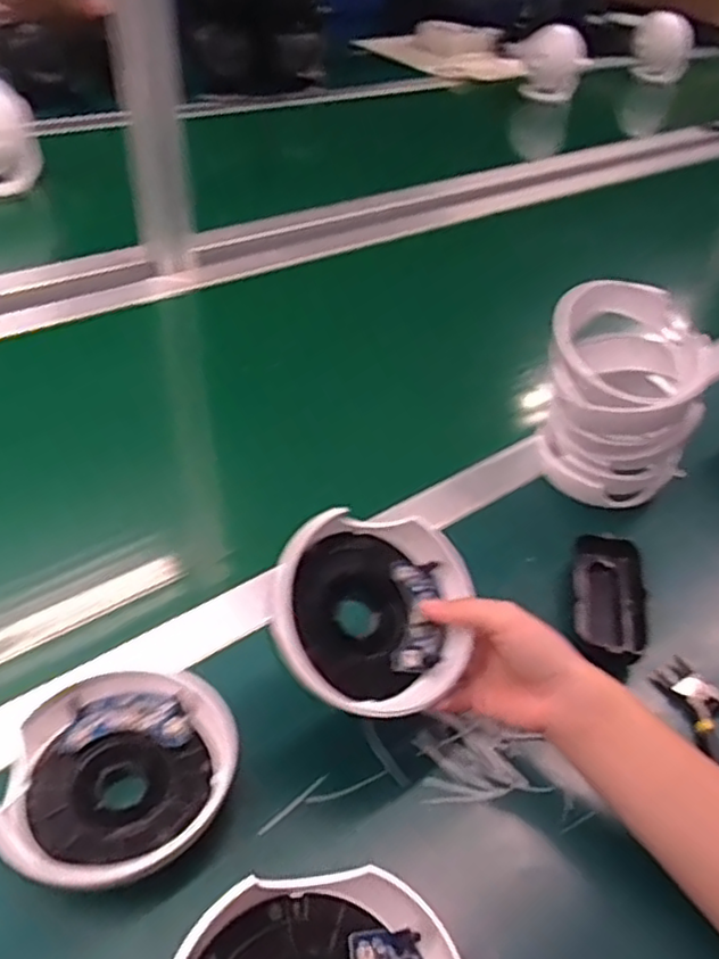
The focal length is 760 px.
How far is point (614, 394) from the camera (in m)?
0.573
